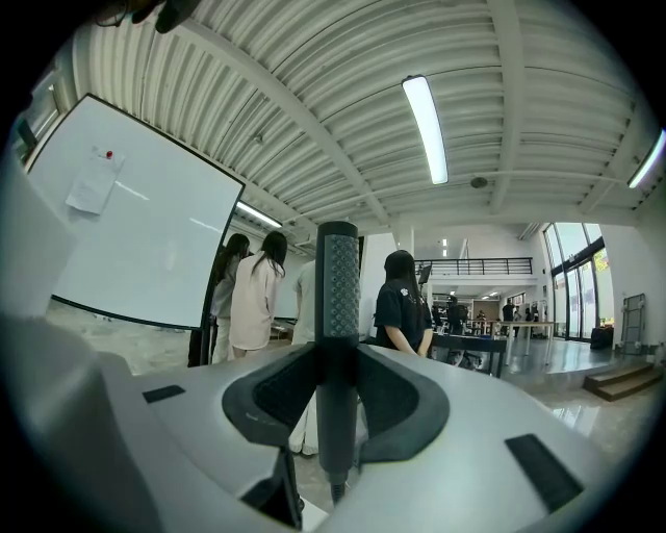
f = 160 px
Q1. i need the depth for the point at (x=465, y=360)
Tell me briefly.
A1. It's about 185.1 cm away.

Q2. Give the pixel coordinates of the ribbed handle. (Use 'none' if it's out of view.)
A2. (x=338, y=280)

